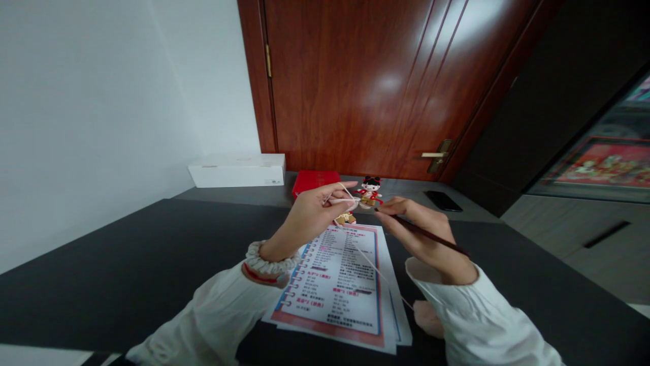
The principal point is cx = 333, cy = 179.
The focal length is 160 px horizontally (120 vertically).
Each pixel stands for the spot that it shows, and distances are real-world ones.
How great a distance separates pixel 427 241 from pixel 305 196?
0.148 meters

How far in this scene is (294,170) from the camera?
0.957 meters

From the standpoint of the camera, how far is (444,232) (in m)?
0.153

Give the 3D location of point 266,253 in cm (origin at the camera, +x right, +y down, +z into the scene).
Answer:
(-7.4, 10.8, 17.8)

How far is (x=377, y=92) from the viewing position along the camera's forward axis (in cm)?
70.0

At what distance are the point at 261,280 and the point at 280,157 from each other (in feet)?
2.281

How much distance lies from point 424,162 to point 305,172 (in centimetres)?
65.1

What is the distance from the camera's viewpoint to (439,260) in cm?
16.2

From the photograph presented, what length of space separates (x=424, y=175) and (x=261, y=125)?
949 mm

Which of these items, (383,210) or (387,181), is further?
(387,181)

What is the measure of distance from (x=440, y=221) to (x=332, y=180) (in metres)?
0.543

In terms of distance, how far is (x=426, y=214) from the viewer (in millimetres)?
156

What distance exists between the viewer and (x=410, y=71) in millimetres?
652

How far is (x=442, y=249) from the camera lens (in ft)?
0.526

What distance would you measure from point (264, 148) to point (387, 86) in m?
0.692

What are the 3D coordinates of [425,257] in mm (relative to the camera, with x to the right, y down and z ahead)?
(94, 105, 165)

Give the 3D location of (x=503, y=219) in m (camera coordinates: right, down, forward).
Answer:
(0.669, 0.203, 0.629)

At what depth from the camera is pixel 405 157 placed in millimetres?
869

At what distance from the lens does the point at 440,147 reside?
0.816m
